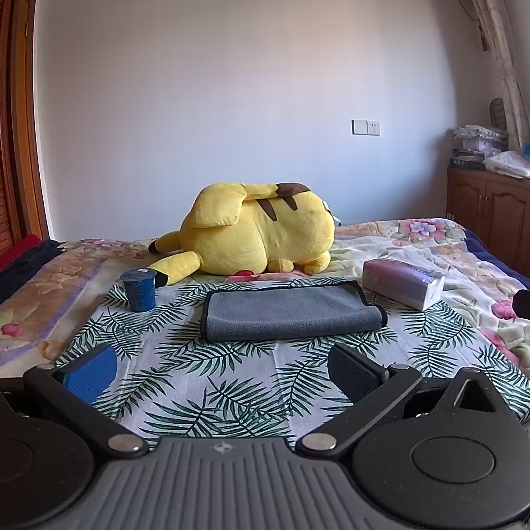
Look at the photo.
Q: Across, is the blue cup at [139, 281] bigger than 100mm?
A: No.
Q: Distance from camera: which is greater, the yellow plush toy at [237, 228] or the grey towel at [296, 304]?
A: The yellow plush toy.
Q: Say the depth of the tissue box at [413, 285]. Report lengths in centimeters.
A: Roughly 49.5cm.
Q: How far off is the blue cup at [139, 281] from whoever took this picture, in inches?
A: Roughly 21.2in.
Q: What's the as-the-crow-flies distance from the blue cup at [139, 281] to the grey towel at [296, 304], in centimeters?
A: Roughly 26.5cm.
